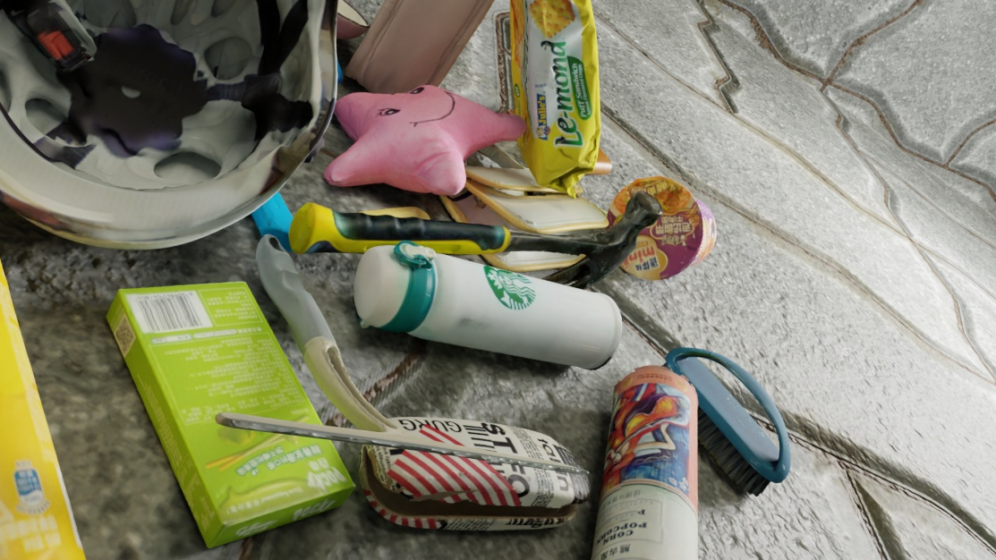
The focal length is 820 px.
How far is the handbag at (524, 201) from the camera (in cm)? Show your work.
Opposite edges: (465, 188), (580, 258)
True size across the line of sight ≈ 13.6 cm
Size in pixels = √((580 − 465)² + (258 − 188)²) = 135 px
Depth = focal length × true size / size in pixels = 820 × 13.6 / 135 = 82.6 cm
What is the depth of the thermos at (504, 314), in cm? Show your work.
Opposite edges: (354, 276), (621, 336)
True size across the line of sight ≈ 21.2 cm
Size in pixels = √((621 − 354)² + (336 − 276)²) = 274 px
Depth = focal length × true size / size in pixels = 820 × 21.2 / 274 = 63.4 cm
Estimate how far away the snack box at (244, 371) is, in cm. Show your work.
Opposite edges: (179, 285), (284, 525)
True size across the line of sight ≈ 14.9 cm
Size in pixels = √((284 − 179)² + (525 − 285)²) = 262 px
Depth = focal length × true size / size in pixels = 820 × 14.9 / 262 = 46.6 cm
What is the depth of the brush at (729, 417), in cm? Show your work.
Opposite edges: (680, 347), (761, 492)
True size across the line of sight ≈ 14.7 cm
Size in pixels = √((761 − 680)² + (492 − 347)²) = 166 px
Depth = focal length × true size / size in pixels = 820 × 14.7 / 166 = 72.6 cm
